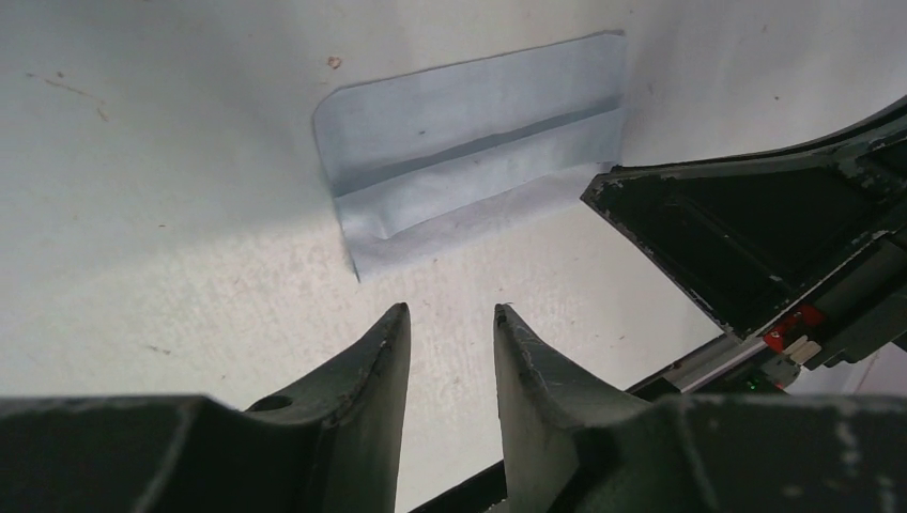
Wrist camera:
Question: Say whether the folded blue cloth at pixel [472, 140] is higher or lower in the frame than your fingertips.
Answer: higher

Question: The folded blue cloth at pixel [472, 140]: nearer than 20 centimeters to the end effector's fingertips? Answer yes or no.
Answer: yes

